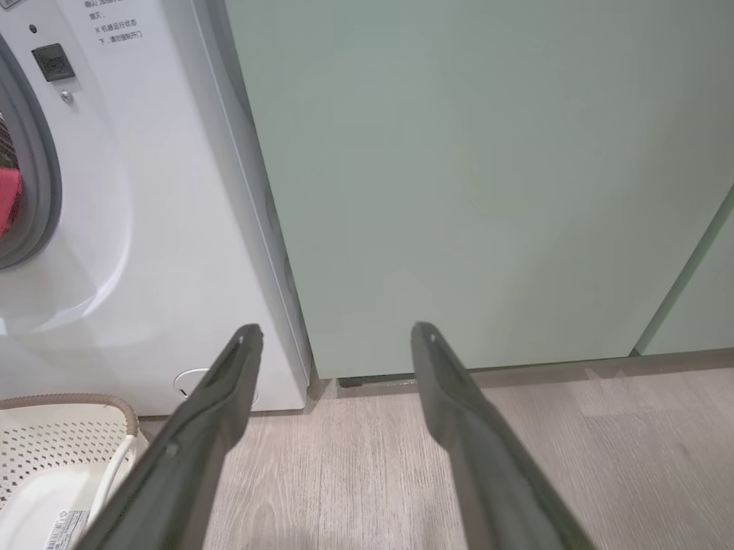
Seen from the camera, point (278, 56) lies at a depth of twenty-seven centimetres.
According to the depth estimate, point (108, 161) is thirty-one centimetres from the camera.
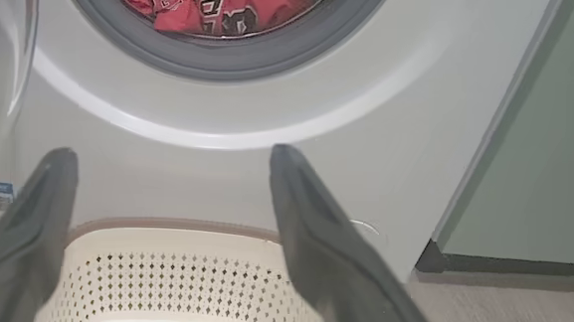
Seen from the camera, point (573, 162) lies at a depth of sixty-six centimetres.
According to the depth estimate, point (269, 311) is sixty-four centimetres from the camera.
